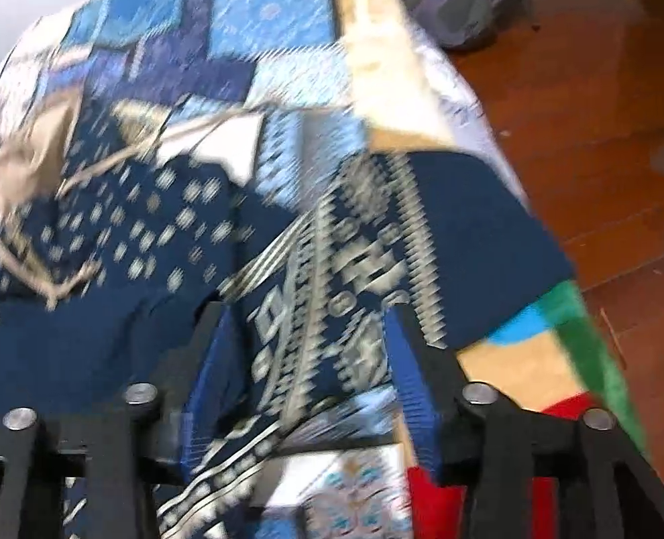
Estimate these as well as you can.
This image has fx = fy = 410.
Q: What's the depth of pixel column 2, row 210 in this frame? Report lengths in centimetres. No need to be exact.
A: 30 cm
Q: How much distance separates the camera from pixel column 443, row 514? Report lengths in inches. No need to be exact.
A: 6 in
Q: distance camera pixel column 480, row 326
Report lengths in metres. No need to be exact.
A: 0.22 m
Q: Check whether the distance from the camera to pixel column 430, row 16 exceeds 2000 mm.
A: No
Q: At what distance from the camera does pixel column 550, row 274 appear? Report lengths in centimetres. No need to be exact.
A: 24 cm
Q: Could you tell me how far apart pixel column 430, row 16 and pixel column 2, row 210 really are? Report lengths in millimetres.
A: 1287 mm
